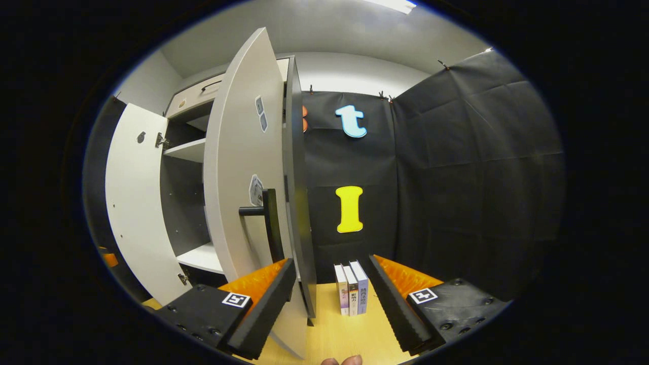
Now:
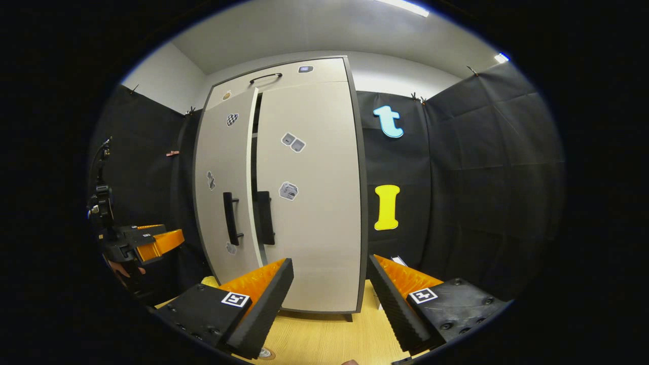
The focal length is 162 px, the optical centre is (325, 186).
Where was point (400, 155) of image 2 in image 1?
[363, 155]
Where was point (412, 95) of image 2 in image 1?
[380, 94]
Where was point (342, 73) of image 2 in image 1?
[286, 73]
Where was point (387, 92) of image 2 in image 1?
[353, 92]
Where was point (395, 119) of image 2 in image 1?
[359, 119]
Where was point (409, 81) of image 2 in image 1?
[378, 80]
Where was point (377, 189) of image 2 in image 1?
[338, 191]
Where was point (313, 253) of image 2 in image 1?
hidden
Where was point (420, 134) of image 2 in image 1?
[385, 132]
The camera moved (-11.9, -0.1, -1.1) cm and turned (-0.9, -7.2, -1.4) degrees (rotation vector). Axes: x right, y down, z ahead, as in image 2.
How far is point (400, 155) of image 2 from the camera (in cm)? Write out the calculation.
Same point in image 1: (363, 155)
Lens distortion: too large to triangulate
Estimated depth ≈ 91.9 cm
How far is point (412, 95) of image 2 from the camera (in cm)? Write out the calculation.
Same point in image 1: (380, 94)
Lens distortion: too large to triangulate
Estimated depth ≈ 93.2 cm
